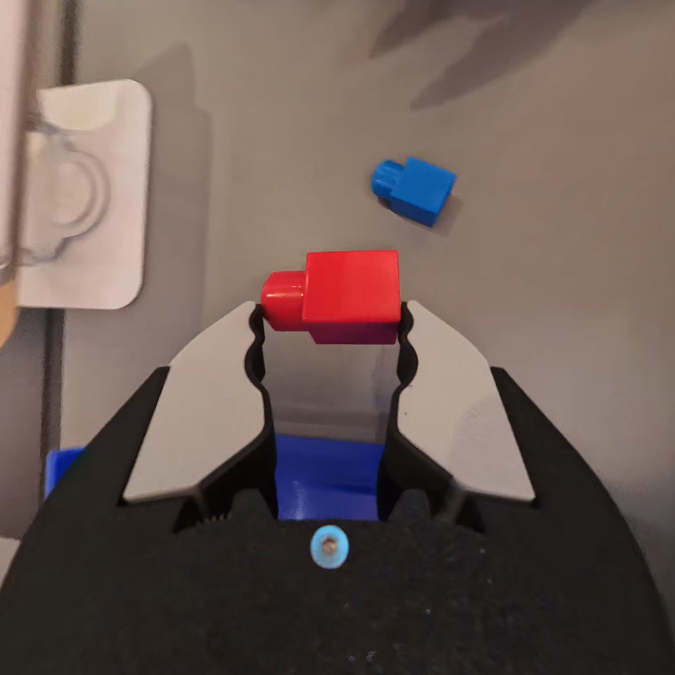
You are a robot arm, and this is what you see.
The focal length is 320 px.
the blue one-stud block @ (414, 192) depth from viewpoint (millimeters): 227
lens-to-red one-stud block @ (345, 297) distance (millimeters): 123
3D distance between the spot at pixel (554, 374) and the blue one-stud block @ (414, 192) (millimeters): 172
